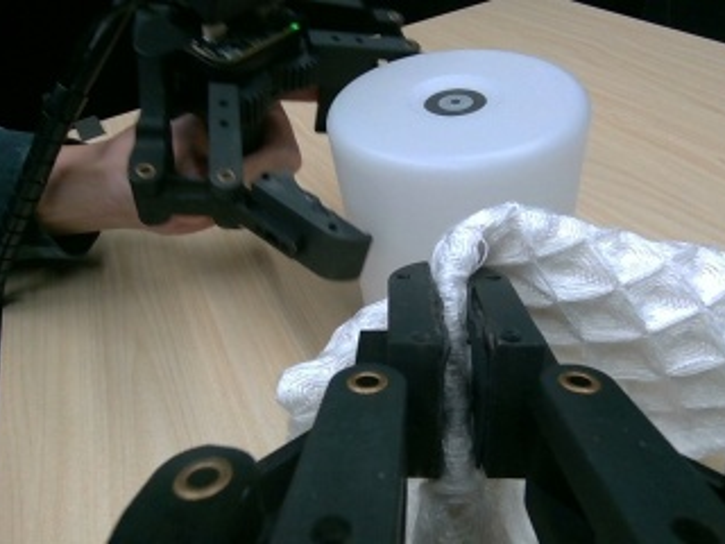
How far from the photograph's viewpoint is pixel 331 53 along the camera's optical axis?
0.202m

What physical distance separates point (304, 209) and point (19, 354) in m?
0.212

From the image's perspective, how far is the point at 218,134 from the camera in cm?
16.4

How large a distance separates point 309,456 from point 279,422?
171 millimetres

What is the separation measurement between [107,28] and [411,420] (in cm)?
20.7

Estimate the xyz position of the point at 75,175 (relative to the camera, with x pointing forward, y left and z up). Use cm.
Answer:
(25.3, 14.1, 4.8)

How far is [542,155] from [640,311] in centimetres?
5.5

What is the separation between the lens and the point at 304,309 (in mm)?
264

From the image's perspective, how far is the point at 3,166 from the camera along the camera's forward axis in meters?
0.266

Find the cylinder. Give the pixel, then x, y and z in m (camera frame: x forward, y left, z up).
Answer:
(458, 148), at (0.134, -0.027, 0.034)

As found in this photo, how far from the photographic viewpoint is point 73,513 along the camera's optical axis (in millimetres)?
204

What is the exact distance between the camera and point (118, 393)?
0.800ft

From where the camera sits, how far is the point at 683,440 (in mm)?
117

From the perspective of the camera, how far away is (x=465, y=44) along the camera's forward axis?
0.499 meters

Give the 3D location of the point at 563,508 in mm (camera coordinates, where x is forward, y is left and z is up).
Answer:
(63, -27, -31)

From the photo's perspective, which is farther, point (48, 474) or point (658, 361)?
point (48, 474)

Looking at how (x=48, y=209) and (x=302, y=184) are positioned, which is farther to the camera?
(x=302, y=184)

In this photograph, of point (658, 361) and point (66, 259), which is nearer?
point (658, 361)

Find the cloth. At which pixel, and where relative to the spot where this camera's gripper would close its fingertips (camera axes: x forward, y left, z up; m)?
[655, 307], offset (-0.017, -0.041, -0.001)
